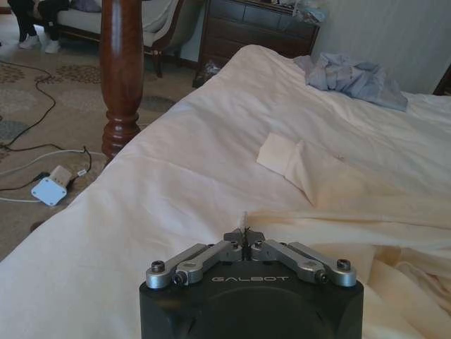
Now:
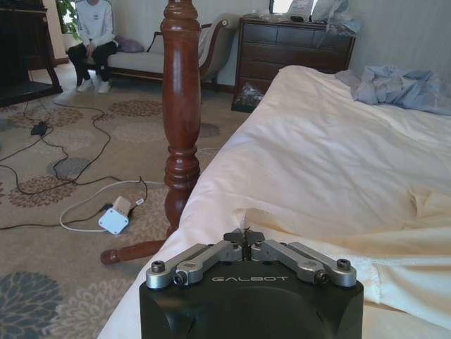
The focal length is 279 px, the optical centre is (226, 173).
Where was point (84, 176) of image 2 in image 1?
[19, 142]
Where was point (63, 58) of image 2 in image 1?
[3, 8]
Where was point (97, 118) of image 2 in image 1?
[41, 80]
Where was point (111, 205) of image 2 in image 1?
[48, 175]
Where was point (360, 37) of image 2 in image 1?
[324, 26]
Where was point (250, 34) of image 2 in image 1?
[217, 10]
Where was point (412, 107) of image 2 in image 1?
[358, 97]
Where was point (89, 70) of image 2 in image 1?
[35, 26]
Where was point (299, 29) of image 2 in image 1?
[266, 10]
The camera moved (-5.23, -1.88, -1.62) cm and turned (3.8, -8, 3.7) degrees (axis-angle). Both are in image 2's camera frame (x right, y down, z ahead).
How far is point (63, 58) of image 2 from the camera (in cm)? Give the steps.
Match in image 1: (3, 8)
Lens distortion: small
With the camera's turn undone = (3, 8) rotated by (-3.8, 8, -3.7) degrees = (58, 57)
Shift in x = 58 - 63 = -5 px, too small to triangulate
Depth ~ 448.7 cm
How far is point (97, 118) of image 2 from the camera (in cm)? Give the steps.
Match in image 1: (41, 80)
Lens distortion: small
With the camera's turn undone = (41, 80) rotated by (-3.8, 8, -3.7) degrees = (91, 116)
Shift in x = 91 - 97 = -6 px, too small to triangulate
Depth ~ 245.5 cm
